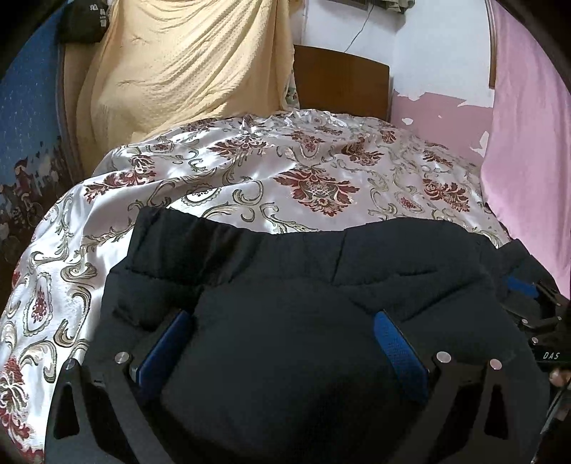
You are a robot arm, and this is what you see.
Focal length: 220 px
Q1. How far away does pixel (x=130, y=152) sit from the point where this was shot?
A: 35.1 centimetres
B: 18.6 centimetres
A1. A

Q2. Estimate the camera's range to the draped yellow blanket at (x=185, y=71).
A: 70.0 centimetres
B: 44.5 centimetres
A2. A

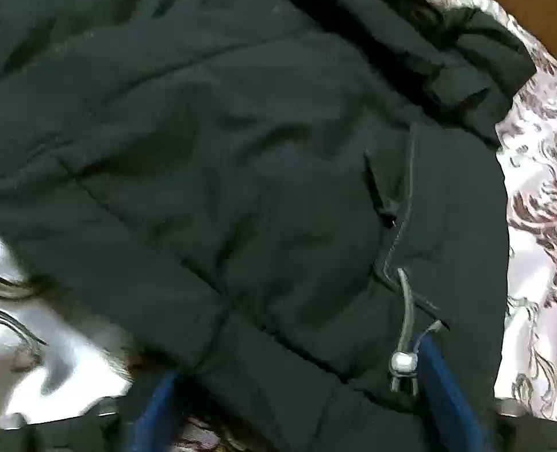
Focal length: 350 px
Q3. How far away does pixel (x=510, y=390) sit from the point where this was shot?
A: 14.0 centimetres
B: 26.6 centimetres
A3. A

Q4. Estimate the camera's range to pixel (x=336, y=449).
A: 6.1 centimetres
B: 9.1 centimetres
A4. B

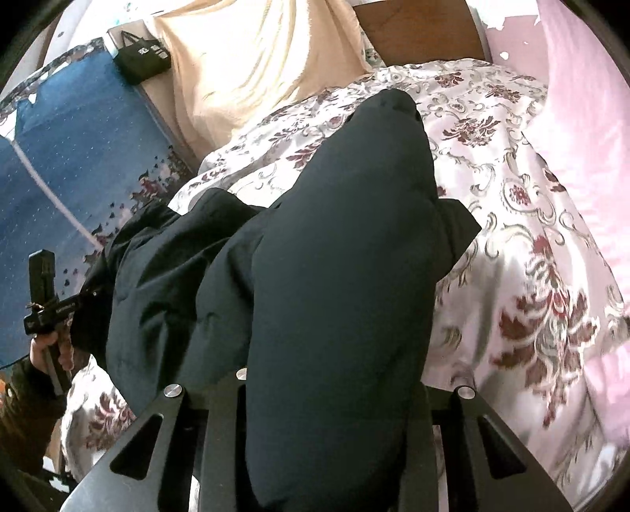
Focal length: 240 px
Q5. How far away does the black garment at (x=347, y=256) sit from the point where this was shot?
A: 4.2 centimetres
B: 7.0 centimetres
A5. B

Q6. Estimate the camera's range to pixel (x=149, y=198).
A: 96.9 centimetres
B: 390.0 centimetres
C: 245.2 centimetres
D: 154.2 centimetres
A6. A

